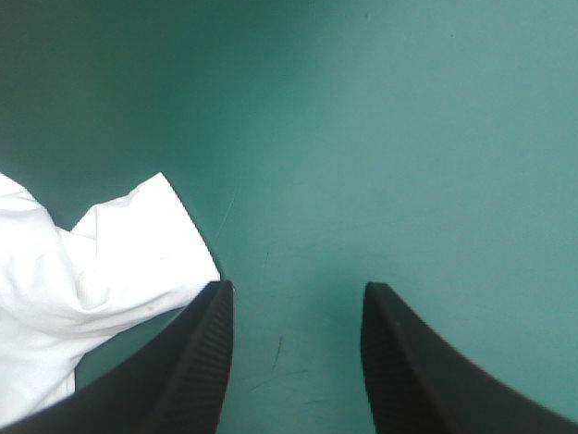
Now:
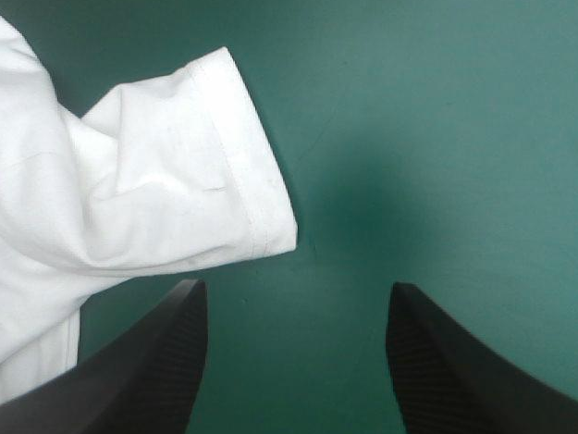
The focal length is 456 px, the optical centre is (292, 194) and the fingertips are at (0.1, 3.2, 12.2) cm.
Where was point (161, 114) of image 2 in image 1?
[123, 219]
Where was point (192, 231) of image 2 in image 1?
[148, 284]
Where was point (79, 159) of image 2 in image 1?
[70, 256]
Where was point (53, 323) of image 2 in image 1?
[56, 382]
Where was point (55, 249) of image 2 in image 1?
[59, 309]
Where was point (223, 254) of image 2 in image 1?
[170, 299]
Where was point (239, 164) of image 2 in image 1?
[176, 241]
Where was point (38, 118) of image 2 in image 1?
[42, 234]
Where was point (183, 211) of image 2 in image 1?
[141, 274]
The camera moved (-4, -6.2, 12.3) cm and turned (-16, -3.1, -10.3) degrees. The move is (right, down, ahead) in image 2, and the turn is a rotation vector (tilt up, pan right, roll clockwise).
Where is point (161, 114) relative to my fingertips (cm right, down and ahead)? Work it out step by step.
Match in image 1: (123, 219)
Lens distortion: small
Without the rotation = (123, 219) rotated by (16, 3.1, 10.3) degrees = (155, 62)
Parallax in y = 62 - 114 = -52 px
Pixels from centre = 62 - 194 = -132 px
Depth = (focal length * move down - pixels from centre * move ahead) / parallax = (456 * (-6.2) - (-132) * 12.3) / (-52) = (-2827.2 - (-1623.6)) / (-52) = -1203.6 / (-52) = 23.1 cm
Right of the camera = (x - centre x) * depth / focal length = (161 - 292) * 23.1 / 456 = -6.6 cm
Down from the camera = (y - centre y) * depth / focal length = (114 - 194) * 23.1 / 456 = -4.1 cm
Offset = (right, down, depth) - fingertips = (-6.6, -4.1, 23.1) - (0.1, 3.2, 12.2) = (-6.7, -7.3, 10.9) cm
Would the fingertips close on that exact spot? no
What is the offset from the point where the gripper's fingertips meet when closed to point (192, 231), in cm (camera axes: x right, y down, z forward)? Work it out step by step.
Match in image 1: (148, 284)
Lens distortion: small
Without the rotation = (148, 284) rotated by (16, 3.1, 10.3) degrees = (174, 131)
Parallax in y = 131 - 231 = -100 px
Pixels from centre = 131 - 194 = -63 px
Depth = (focal length * move down - pixels from centre * move ahead) / parallax = (456 * (-6.2) - (-63) * 12.3) / (-100) = (-2827.2 - (-774.9)) / (-100) = -2052.3 / (-100) = 20.5 cm
Right of the camera = (x - centre x) * depth / focal length = (192 - 292) * 20.5 / 456 = -4.5 cm
Down from the camera = (y - centre y) * depth / focal length = (231 - 194) * 20.5 / 456 = 1.7 cm
Offset = (right, down, depth) - fingertips = (-4.5, 1.7, 20.5) - (0.1, 3.2, 12.2) = (-4.6, -1.5, 8.3) cm
Would the fingertips close on that exact spot? no
